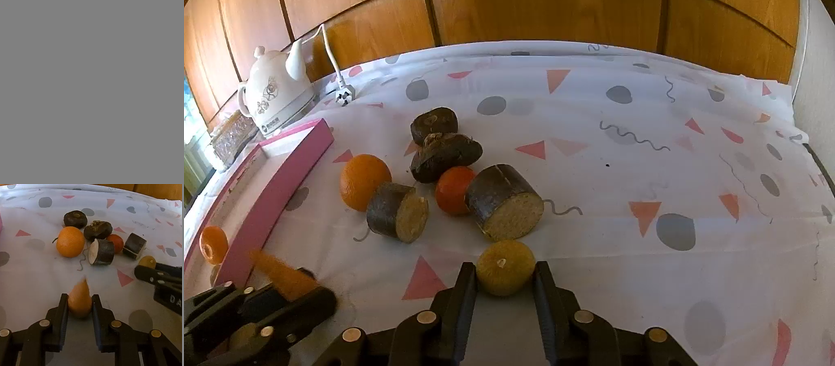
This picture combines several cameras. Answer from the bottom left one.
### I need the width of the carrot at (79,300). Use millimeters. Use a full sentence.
The carrot at (79,300) has a width of 20 mm.

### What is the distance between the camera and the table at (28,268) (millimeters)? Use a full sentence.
The depth of the table at (28,268) is 150 mm.

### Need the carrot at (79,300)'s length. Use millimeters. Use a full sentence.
The physical length of the carrot at (79,300) comes to roughly 32 mm.

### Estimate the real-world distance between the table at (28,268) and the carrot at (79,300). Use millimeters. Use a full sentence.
The direct distance between the table at (28,268) and the carrot at (79,300) works out to 80 mm.

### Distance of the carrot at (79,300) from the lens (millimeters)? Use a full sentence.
Looking through the camera, the carrot at (79,300) is about 103 mm away.

